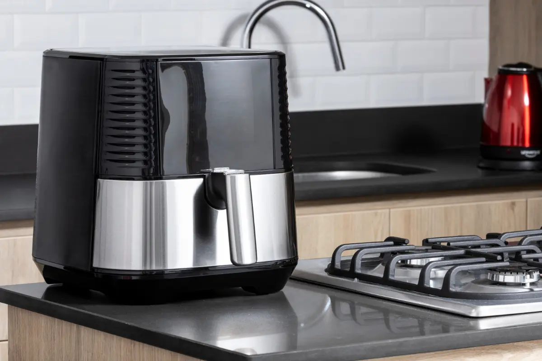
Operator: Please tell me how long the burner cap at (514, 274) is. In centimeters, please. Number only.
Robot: 7
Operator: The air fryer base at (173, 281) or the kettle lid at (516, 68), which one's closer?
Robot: air fryer base
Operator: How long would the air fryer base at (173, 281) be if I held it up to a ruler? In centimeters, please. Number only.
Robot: 33
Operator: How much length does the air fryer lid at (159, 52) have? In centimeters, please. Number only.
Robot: 34
